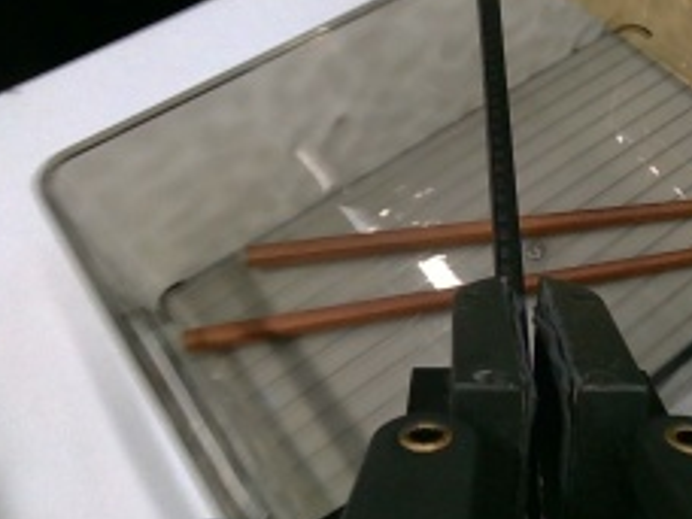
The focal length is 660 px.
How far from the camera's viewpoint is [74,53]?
38.8 centimetres

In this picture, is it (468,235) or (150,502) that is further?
(468,235)

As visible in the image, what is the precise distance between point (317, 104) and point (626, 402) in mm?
195

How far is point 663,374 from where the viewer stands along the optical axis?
0.140 metres

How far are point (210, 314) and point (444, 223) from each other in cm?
9.6

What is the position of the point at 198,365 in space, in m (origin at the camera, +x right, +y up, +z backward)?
(-0.051, -0.038, -0.245)

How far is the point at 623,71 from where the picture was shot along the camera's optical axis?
0.951ft

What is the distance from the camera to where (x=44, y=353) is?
10.42 inches

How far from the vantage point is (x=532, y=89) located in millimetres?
292

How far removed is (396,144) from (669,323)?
13.2 centimetres

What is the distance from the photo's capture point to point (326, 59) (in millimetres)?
233

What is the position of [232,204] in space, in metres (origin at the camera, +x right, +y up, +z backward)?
(-0.041, 0.020, -0.255)

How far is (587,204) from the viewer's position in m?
0.254

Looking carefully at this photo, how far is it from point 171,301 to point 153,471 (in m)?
0.064

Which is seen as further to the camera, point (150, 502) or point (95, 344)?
point (95, 344)

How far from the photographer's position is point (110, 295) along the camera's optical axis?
0.182 m

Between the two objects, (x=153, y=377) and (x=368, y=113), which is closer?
(x=153, y=377)
